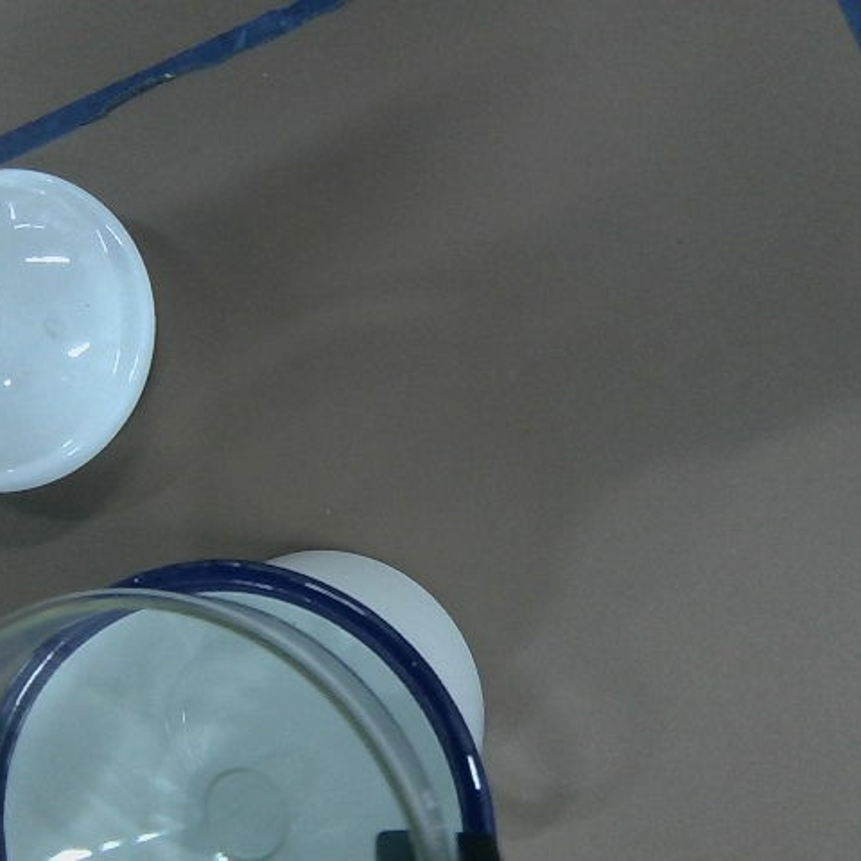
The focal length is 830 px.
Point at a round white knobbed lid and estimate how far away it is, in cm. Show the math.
Location: (4, 318)
Edges: (4, 171), (4, 490)
Apparent span = 490 − 171 = 319 px
Actual span ≈ 10.4 cm
Depth = focal length × actual span / apparent span = 830 × 10.4 / 319 = 27.1 cm
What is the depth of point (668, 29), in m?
0.26
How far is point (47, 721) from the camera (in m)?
0.19
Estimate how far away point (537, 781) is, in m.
0.25
